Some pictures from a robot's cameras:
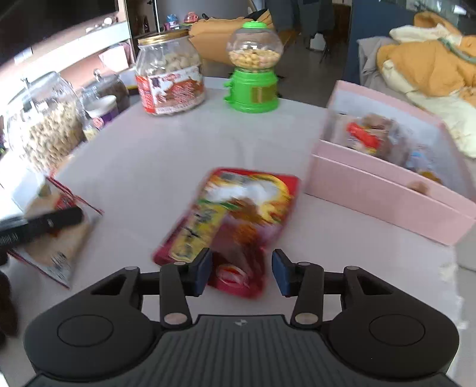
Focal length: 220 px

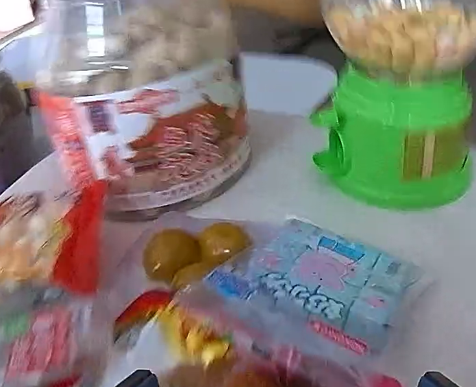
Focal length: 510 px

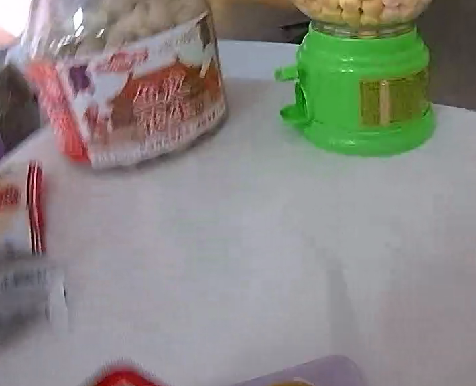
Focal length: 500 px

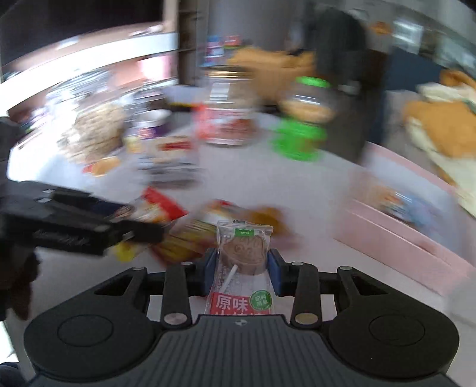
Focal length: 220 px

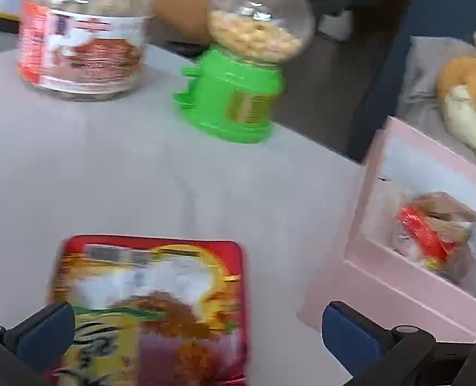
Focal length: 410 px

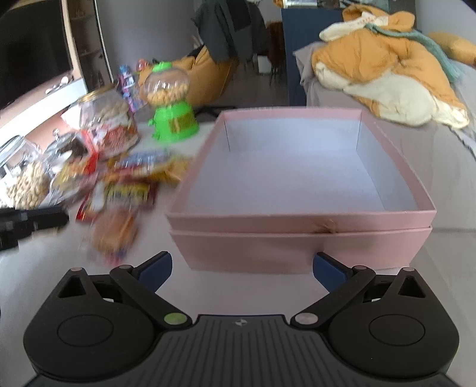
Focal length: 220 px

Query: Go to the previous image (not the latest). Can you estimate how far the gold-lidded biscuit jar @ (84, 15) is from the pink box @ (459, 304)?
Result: 12.6 inches.
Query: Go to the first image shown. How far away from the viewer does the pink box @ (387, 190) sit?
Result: 6.9 inches.
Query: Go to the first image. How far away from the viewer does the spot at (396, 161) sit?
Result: 7.9 inches.
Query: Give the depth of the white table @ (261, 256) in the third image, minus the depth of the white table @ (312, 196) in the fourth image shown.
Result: -4.0 inches.
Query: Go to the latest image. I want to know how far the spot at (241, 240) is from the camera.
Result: 5.5 inches.
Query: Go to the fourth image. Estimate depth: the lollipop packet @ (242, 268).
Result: 4.8 inches.
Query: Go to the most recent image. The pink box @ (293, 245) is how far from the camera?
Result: 5.5 inches.
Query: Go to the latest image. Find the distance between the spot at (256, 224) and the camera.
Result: 5.3 inches.
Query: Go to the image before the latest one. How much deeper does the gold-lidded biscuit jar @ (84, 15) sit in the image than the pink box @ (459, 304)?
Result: 4.1 inches.
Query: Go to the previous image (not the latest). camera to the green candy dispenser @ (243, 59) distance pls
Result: 13.0 inches.
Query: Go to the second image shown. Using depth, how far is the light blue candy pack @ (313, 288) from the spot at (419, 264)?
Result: 2.6 inches.
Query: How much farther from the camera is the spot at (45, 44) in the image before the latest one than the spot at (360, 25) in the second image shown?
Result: 2.5 inches.
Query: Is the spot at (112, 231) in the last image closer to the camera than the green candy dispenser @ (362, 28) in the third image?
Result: Yes.
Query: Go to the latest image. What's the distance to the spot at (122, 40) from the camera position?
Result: 85.5 inches.
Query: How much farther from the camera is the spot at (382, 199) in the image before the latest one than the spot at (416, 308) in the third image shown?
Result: 4.9 inches.
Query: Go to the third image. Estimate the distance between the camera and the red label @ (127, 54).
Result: 10.4 inches.
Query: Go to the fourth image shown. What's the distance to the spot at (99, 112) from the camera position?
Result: 24.6 inches.
